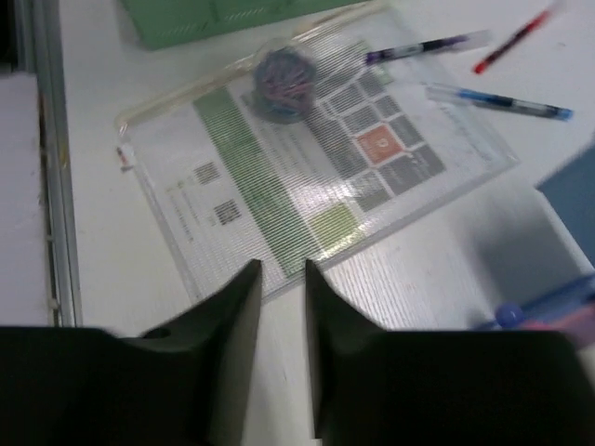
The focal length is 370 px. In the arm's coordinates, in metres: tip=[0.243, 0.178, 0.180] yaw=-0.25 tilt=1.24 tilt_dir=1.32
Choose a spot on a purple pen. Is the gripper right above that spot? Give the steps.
Purple pen: pixel (471, 41)
Where the gripper would land: (288, 316)
Error right in the picture ≈ 0.195 m
Error up in the picture ≈ 0.291 m
Picture right, in the arm's axes = (cos(yaw), sin(yaw)) = (cos(-0.25), sin(-0.25)) = (0.969, -0.247)
Picture up, in the arm's axes = (-sin(yaw), cos(yaw)) = (0.247, 0.969)
Move = error right * picture right + error up * picture up = 0.195 * (0.969, -0.247) + 0.291 * (0.247, 0.969) = (0.261, 0.234) m
Goal = tip + move = (0.243, 0.178) + (0.261, 0.234) = (0.504, 0.412) m
Length of the move = sqrt(0.261^2 + 0.234^2) = 0.351 m
Lined up (within 0.02 m)? 0.351 >= 0.02, so no
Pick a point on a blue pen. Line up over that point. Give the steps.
Blue pen: pixel (447, 93)
Where the gripper would land: (288, 316)
Error right in the picture ≈ 0.159 m
Error up in the picture ≈ 0.222 m
Picture right, in the arm's axes = (cos(yaw), sin(yaw)) = (cos(-0.25), sin(-0.25)) = (0.969, -0.247)
Picture up, in the arm's axes = (-sin(yaw), cos(yaw)) = (0.247, 0.969)
Move = error right * picture right + error up * picture up = 0.159 * (0.969, -0.247) + 0.222 * (0.247, 0.969) = (0.209, 0.176) m
Goal = tip + move = (0.243, 0.178) + (0.209, 0.176) = (0.452, 0.354) m
Length of the move = sqrt(0.209^2 + 0.176^2) = 0.273 m
Lined up to begin with (within 0.02 m)? 0.273 >= 0.02, so no
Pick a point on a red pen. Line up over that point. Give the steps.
Red pen: pixel (498, 55)
Where the gripper would land: (288, 316)
Error right in the picture ≈ 0.219 m
Error up in the picture ≈ 0.271 m
Picture right, in the arm's axes = (cos(yaw), sin(yaw)) = (cos(-0.25), sin(-0.25)) = (0.969, -0.247)
Picture up, in the arm's axes = (-sin(yaw), cos(yaw)) = (0.247, 0.969)
Move = error right * picture right + error up * picture up = 0.219 * (0.969, -0.247) + 0.271 * (0.247, 0.969) = (0.279, 0.209) m
Goal = tip + move = (0.243, 0.178) + (0.279, 0.209) = (0.522, 0.387) m
Length of the move = sqrt(0.279^2 + 0.209^2) = 0.349 m
Lined up to begin with (within 0.02 m)? 0.349 >= 0.02, so no
